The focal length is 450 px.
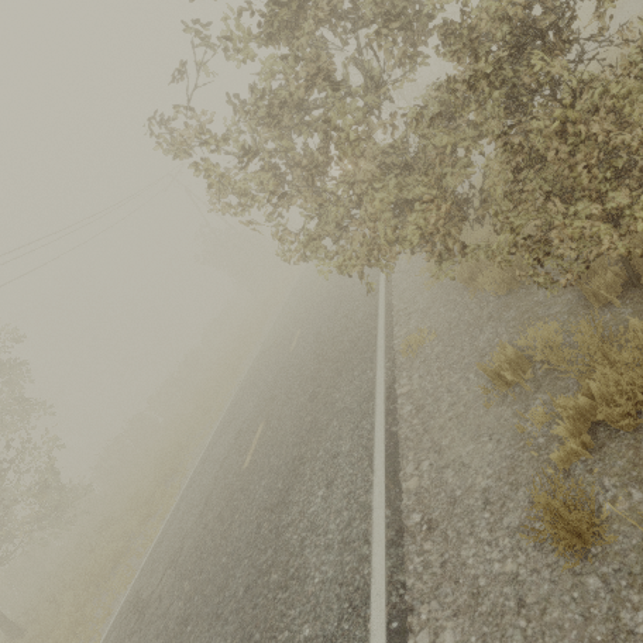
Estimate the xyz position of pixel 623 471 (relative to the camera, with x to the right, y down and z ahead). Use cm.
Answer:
(234, 116, 360)

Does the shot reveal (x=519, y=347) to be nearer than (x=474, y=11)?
No

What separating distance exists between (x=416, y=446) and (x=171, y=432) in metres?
16.9

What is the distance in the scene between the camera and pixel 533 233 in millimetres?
7434

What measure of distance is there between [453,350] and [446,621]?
12.7ft

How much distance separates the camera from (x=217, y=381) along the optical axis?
821 inches

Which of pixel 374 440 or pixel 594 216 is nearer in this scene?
pixel 594 216

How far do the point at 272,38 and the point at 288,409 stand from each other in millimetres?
7108

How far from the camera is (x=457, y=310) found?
784 centimetres

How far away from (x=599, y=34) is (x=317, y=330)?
10016 mm

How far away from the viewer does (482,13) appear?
13.1ft

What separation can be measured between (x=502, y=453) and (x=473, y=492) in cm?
50

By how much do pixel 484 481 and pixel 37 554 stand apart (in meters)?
23.2

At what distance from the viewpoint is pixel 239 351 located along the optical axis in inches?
922

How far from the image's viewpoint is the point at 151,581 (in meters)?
8.89

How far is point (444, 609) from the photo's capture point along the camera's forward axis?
3.91m

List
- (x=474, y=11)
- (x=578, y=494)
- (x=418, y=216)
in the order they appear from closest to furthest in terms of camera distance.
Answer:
1. (x=578, y=494)
2. (x=474, y=11)
3. (x=418, y=216)

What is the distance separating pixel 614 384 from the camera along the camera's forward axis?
12.6 feet

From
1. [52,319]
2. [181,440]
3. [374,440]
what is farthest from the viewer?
[52,319]

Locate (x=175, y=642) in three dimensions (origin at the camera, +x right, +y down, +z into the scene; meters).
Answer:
(-2.03, 4.44, 6.34)

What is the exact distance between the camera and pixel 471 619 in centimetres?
367

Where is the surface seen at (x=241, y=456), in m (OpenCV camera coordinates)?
(-1.79, 2.98, 10.09)

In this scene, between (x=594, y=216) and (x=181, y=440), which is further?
(x=181, y=440)
